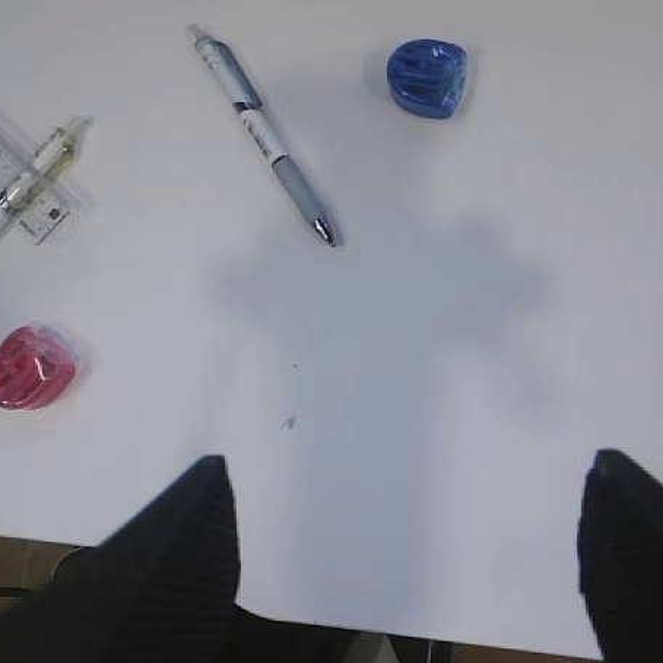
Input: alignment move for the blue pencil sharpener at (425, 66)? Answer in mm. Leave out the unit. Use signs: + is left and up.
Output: [-18, 40]
